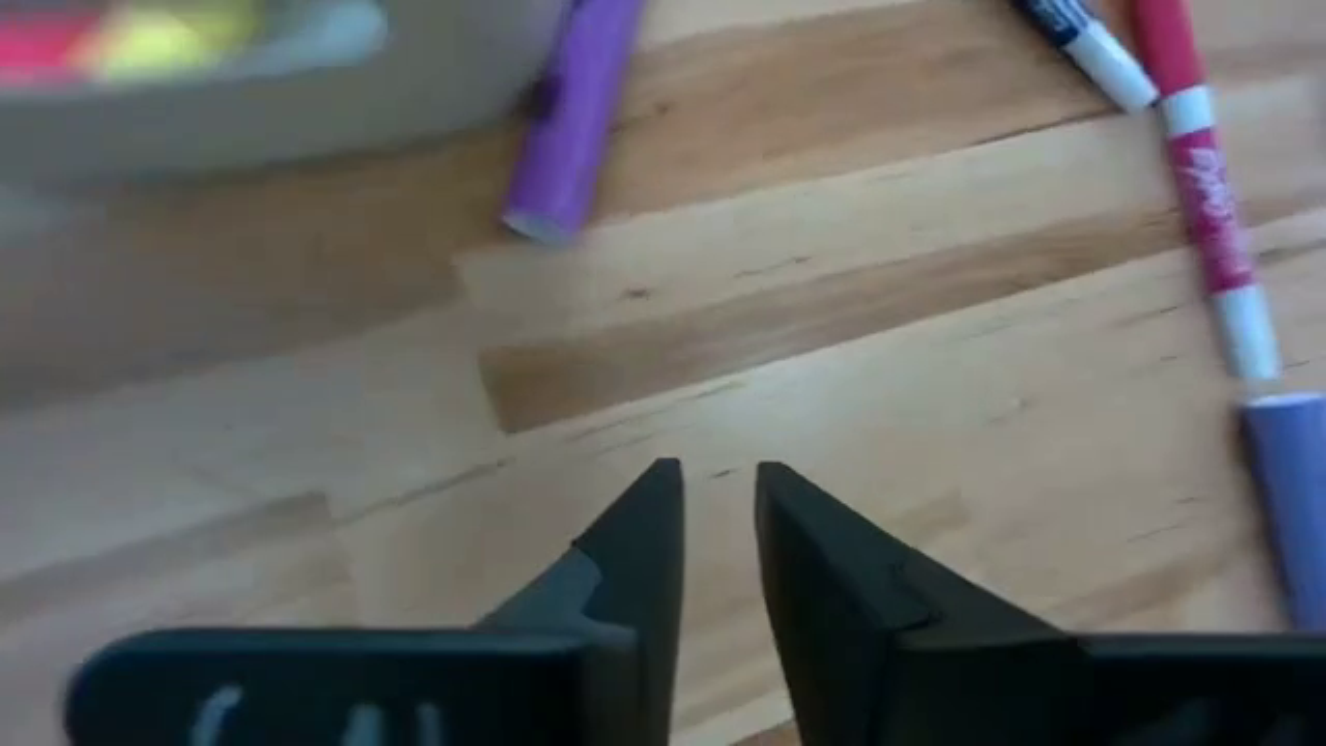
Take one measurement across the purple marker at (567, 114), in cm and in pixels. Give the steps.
True span: about 1.6 cm
Opposite edges: (545, 108), (608, 126)
Span in the image = sqrt((608 - 545)^2 + (126 - 108)^2) = 66 px
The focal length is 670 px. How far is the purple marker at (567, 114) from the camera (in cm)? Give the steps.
Depth = focal length * true span / span in the image = 670 * 1.6 / 66 = 16.2 cm
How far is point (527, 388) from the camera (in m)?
0.16
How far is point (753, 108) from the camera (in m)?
0.18
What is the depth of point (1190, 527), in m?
0.20
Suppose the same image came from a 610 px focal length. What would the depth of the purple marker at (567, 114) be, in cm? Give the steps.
Depth = focal length * true span / span in the image = 610 * 1.6 / 66 = 14.8 cm
